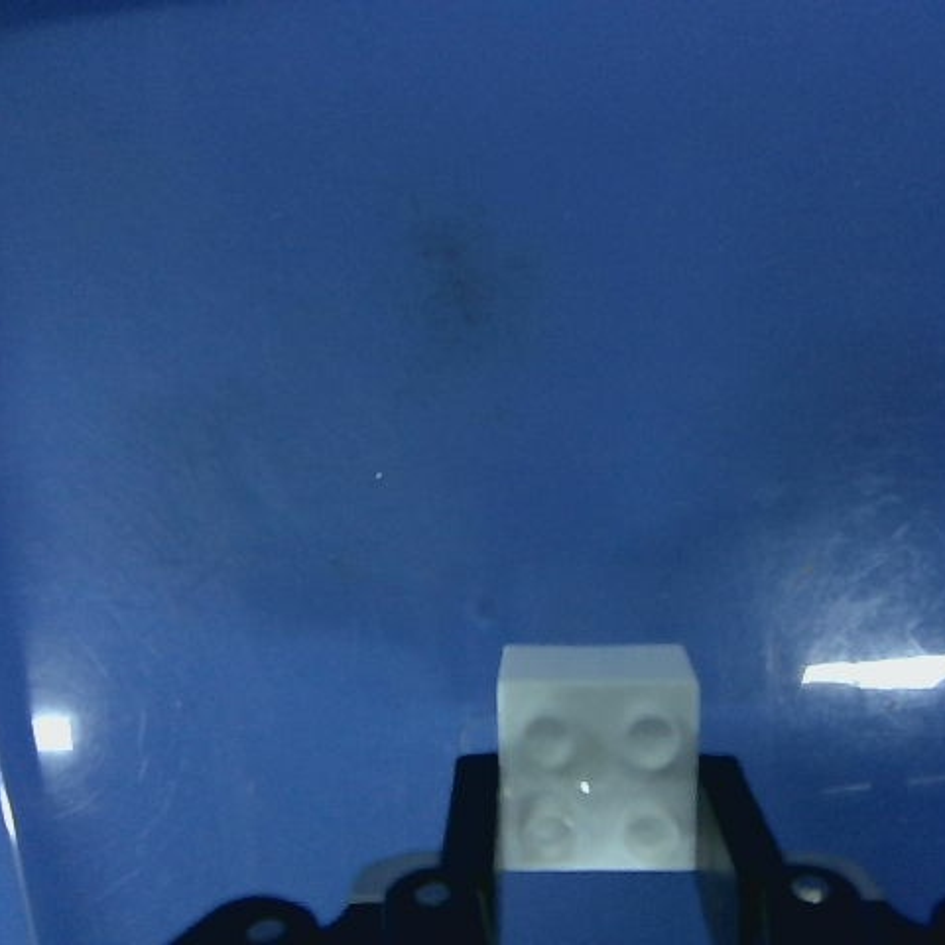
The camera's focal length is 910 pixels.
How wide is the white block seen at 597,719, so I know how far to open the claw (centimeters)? 3.0 centimeters.
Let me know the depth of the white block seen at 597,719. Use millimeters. 143 millimeters.
